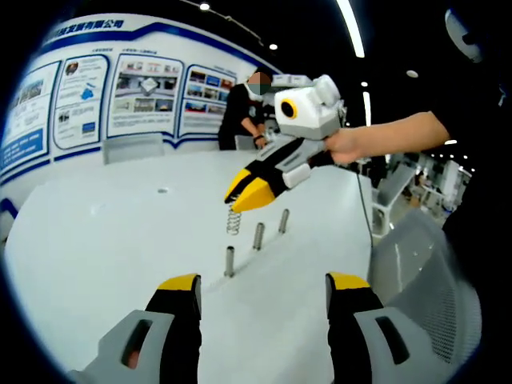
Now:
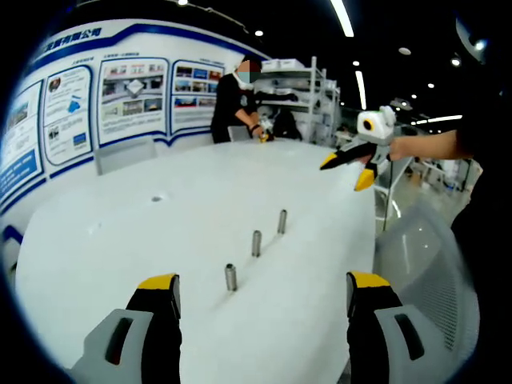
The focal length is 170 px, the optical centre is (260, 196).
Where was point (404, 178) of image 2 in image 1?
[403, 200]
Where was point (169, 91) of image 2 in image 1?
[181, 94]
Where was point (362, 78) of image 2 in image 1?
[368, 100]
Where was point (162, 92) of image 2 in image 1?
[174, 94]
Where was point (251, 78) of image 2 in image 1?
[261, 90]
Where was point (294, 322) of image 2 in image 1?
[292, 313]
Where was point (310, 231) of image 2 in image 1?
[310, 233]
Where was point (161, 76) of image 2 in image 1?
[175, 78]
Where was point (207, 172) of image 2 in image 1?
[213, 173]
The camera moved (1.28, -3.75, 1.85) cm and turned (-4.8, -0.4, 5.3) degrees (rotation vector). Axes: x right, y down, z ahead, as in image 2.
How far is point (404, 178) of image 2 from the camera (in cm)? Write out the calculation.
In image 1: (403, 200)
Lens distortion: too large to triangulate
Estimated depth: about 329.9 cm
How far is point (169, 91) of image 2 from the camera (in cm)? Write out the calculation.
In image 1: (181, 94)
Lens distortion: too large to triangulate
Estimated depth: about 168.5 cm
